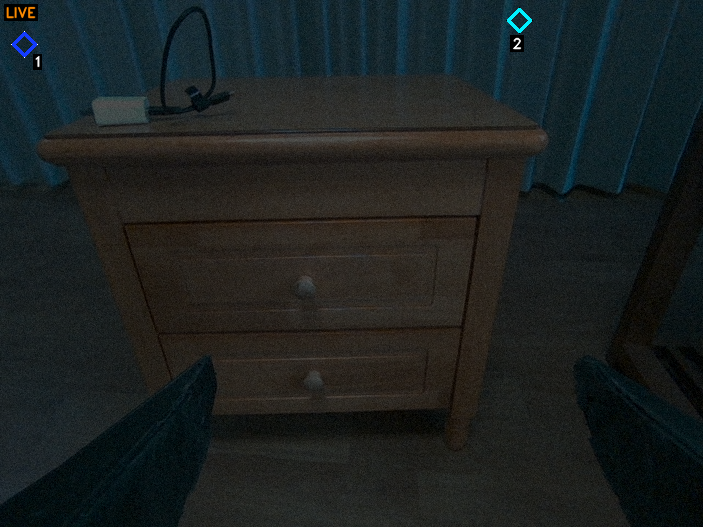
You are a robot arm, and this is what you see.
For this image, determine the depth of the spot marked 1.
141.1 centimetres
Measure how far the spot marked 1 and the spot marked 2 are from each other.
158.5 centimetres
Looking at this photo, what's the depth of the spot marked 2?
134.6 centimetres
